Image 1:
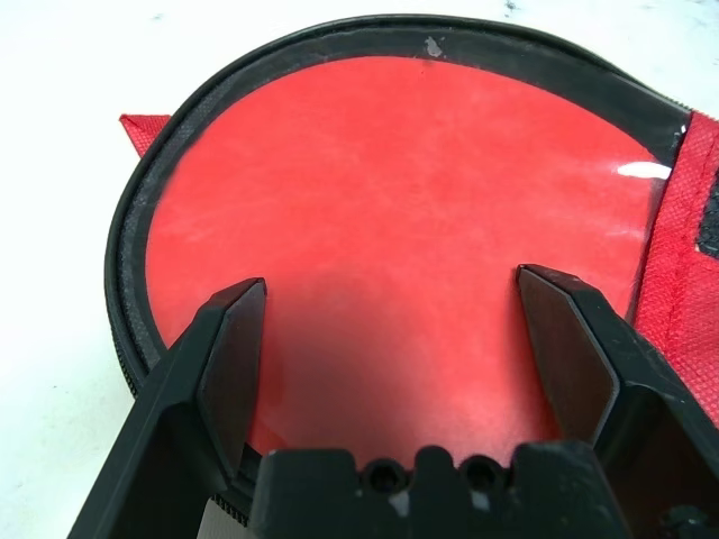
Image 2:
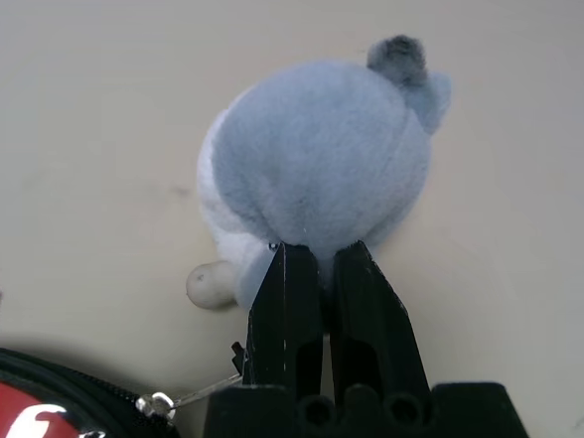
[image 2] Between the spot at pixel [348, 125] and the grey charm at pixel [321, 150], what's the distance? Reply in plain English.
My estimate is 1.1 centimetres.
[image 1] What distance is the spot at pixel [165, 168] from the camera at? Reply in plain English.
That's 13.0 centimetres.
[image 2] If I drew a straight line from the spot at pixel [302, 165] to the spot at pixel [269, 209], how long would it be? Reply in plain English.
~1.7 centimetres
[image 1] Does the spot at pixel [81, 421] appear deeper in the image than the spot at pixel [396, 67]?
No
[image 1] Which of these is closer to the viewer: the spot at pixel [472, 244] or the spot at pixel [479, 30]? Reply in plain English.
It looks like the spot at pixel [472, 244] is nearer.
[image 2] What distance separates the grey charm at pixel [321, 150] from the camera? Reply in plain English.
About 11.6 centimetres from the camera.
